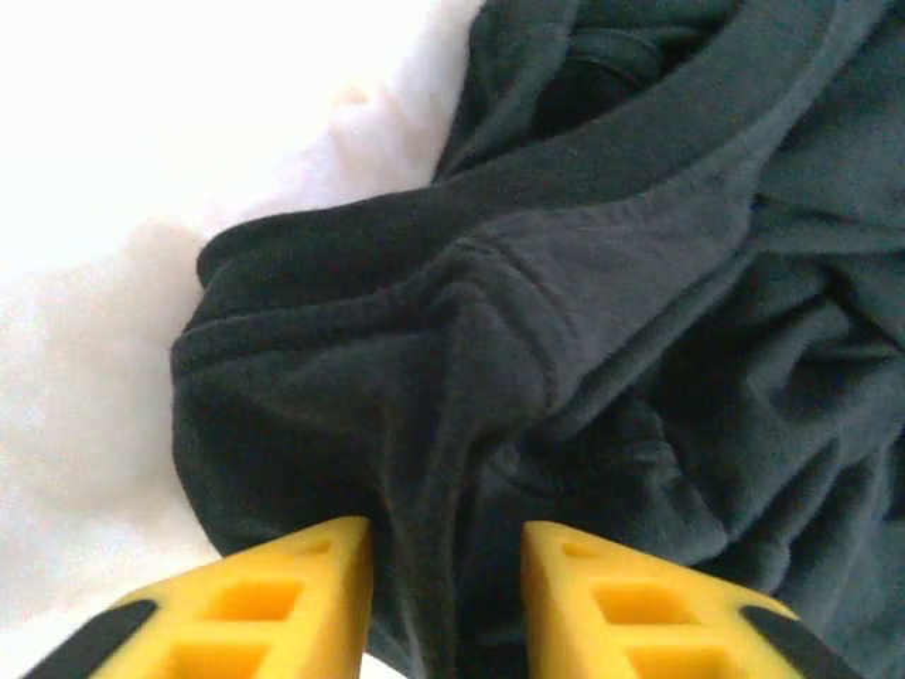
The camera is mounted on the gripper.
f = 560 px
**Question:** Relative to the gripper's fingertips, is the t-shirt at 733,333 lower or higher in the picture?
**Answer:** higher

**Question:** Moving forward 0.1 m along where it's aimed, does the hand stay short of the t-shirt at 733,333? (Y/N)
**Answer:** N

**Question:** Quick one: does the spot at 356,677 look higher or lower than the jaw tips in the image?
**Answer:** lower

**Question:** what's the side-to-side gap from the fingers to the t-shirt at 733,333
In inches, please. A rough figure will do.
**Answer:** right by 3

